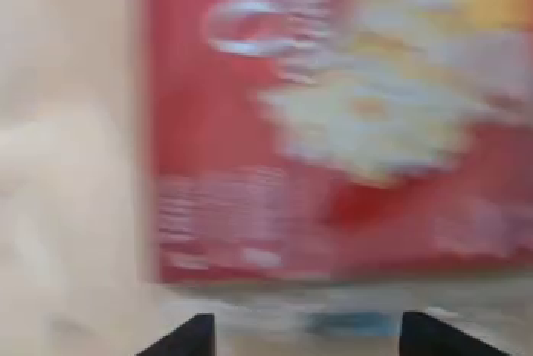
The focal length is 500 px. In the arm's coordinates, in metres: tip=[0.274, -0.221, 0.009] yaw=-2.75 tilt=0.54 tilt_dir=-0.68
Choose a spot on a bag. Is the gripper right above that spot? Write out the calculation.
Bag: pixel (381, 122)
Spot straight below the gripper: (317, 327)
Gap right in the picture ≈ 0.017 m
Gap up in the picture ≈ 0.045 m
Picture right, in the arm's axes = (cos(yaw), sin(yaw)) = (cos(-2.75), sin(-2.75)) = (-0.924, -0.382)
Picture up, in the arm's axes = (-sin(yaw), cos(yaw)) = (0.382, -0.924)
Move = gap right × picture right + gap up × picture up = 0.017 × (-0.924, -0.382) + 0.045 × (0.382, -0.924) = (0.001, -0.048) m
Target = tip + move = (0.274, -0.221) + (0.001, -0.048) = (0.275, -0.269) m
Distance to move = √(0.001² + (-0.048)²) = 0.048 m
Lined up (within 0.02 m)? 0.048 ≥ 0.02, so no
